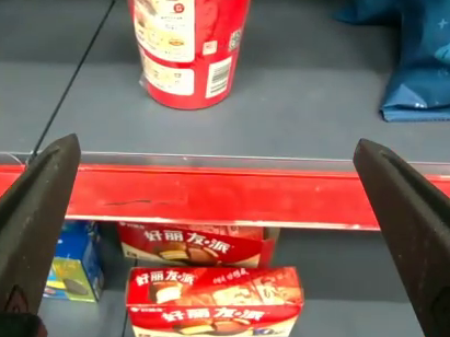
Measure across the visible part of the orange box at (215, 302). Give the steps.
Real size ~ 25.3 cm
Endpoints: (126, 302), (303, 302)
Size in the image = 303 - 126 = 177 px
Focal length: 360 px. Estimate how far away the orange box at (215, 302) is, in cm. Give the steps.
Depth = focal length * real size / size in the image = 360 * 25.3 / 177 = 51.5 cm
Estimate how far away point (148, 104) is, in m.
0.293
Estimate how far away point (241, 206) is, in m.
0.249
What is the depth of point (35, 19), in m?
0.410
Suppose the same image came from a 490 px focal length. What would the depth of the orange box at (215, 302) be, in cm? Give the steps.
Depth = focal length * real size / size in the image = 490 * 25.3 / 177 = 70.0 cm
